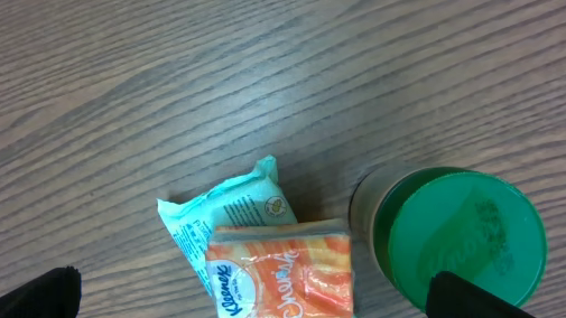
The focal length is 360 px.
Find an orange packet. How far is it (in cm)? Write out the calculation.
Location: (277, 267)
Endpoints: (210, 279), (350, 270)
Size in pixels = sqrt((350 - 210)**2 + (279 - 270)**2) = 140 px
Real size ~ 7.3 cm
Depth = focal length * real size / size in pixels = 360 * 7.3 / 140 = 18.8 cm
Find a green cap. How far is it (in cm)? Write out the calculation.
Location: (466, 228)
Endpoints: (388, 243), (545, 236)
Size in pixels = sqrt((545 - 388)**2 + (243 - 236)**2) = 157 px
Real size ~ 6.5 cm
Depth = focal length * real size / size in pixels = 360 * 6.5 / 157 = 14.9 cm
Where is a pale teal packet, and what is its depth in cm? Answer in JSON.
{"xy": [244, 202], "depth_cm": 20.8}
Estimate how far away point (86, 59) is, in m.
0.245
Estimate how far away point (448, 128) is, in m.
0.231
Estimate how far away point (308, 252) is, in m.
0.185
